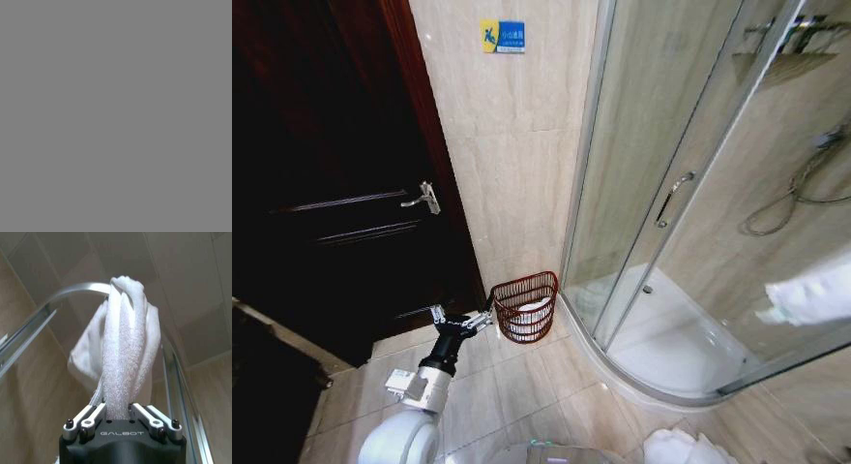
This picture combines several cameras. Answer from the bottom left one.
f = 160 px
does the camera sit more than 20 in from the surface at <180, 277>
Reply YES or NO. YES.
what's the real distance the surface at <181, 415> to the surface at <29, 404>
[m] 0.877 m.
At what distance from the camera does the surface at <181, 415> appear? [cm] 54.4 cm.
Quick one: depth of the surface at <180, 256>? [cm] 93.1 cm.
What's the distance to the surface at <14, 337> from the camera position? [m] 0.540 m.
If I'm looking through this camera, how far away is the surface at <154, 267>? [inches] 38.5 in.
